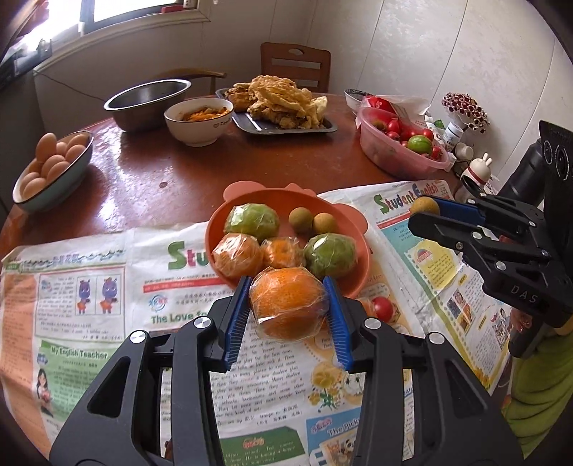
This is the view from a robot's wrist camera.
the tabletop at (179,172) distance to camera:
27.8 cm
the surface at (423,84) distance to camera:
64.0 cm
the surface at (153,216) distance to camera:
22.4 cm
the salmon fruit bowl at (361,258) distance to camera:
21.0 cm
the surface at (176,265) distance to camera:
18.9 cm
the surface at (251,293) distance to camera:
10.3 cm
